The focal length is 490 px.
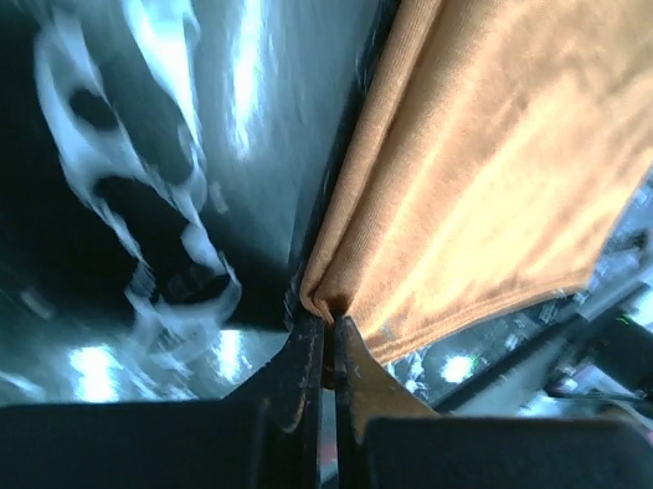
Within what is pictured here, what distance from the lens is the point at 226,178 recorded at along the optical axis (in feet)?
0.33

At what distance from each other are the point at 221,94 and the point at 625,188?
0.895 feet

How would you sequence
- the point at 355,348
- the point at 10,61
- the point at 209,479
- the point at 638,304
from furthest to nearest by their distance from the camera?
the point at 638,304 > the point at 355,348 > the point at 10,61 > the point at 209,479

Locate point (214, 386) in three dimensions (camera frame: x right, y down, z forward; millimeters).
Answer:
(-32, 41, 138)

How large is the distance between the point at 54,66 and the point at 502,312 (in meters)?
0.25

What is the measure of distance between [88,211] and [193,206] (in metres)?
0.02

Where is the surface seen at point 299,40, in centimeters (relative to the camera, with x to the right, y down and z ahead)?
(-0.5, -3.9, 9.4)

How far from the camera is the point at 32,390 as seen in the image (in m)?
0.10

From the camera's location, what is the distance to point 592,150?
0.739ft

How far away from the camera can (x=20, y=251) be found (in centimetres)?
8.3

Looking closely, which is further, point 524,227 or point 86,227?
point 524,227

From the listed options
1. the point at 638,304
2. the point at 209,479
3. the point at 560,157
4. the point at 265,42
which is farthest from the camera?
the point at 638,304

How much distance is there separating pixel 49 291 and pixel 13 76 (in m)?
0.04

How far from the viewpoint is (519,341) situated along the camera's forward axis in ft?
1.13

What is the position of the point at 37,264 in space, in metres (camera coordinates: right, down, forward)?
(-0.051, 0.004, 0.086)

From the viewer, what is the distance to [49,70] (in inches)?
2.79

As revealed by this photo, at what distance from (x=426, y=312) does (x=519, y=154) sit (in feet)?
0.23

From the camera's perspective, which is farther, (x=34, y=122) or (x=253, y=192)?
(x=253, y=192)

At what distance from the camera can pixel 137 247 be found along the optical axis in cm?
9.7

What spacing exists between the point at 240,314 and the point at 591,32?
0.496 feet

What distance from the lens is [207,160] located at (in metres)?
0.10

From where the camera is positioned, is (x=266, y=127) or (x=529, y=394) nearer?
(x=266, y=127)

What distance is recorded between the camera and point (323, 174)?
119mm
